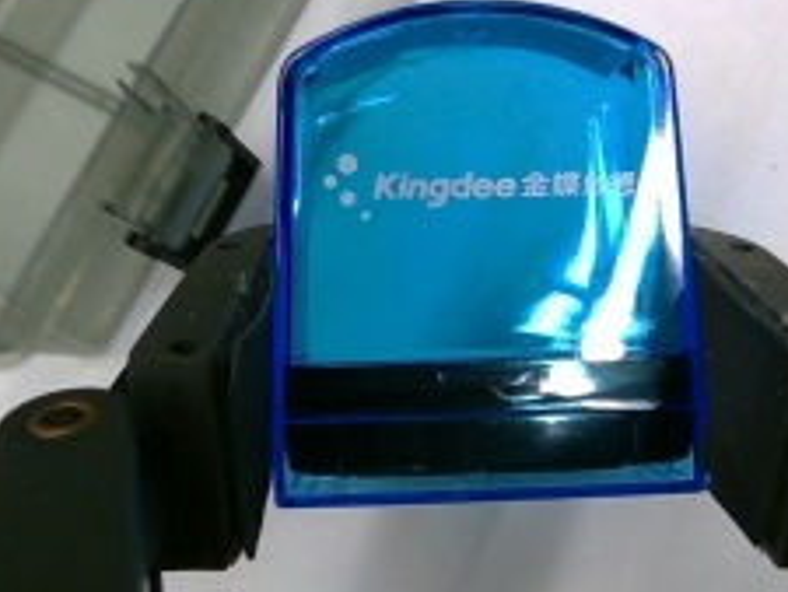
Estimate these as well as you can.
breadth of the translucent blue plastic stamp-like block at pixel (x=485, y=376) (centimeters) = 4.5
